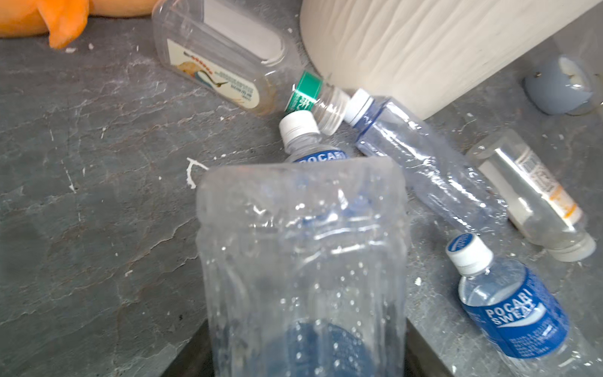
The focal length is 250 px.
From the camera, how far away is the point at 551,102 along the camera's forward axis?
0.39 metres

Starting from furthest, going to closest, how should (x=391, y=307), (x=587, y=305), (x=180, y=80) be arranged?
(x=587, y=305), (x=180, y=80), (x=391, y=307)

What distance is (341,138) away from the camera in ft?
0.86

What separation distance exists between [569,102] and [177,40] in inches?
21.96

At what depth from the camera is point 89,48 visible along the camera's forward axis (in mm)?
211

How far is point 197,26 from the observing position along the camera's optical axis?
0.606 feet

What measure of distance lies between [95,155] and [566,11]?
0.35 meters

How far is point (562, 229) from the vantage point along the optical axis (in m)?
0.26

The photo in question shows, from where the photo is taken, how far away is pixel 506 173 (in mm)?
272

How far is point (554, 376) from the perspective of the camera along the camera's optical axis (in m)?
0.20

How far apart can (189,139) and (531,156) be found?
346 millimetres

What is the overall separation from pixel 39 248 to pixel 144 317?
76mm

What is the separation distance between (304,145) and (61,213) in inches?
6.76

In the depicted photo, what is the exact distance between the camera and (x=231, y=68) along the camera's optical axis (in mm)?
194

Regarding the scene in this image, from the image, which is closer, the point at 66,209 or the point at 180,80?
the point at 66,209

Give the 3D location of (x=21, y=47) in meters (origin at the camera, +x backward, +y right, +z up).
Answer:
(-0.196, -0.216, 0.102)

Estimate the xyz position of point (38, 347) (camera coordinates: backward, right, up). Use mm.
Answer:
(-153, -150, -85)

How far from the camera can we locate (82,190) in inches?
7.14

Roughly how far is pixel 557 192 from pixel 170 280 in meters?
0.38

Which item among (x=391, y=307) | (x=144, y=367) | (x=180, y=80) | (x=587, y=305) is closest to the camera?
(x=391, y=307)

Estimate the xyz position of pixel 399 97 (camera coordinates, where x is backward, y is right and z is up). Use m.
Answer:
(-0.249, 0.099, 0.086)

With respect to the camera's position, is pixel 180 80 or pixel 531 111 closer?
pixel 180 80

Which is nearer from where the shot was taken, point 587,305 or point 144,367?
point 144,367
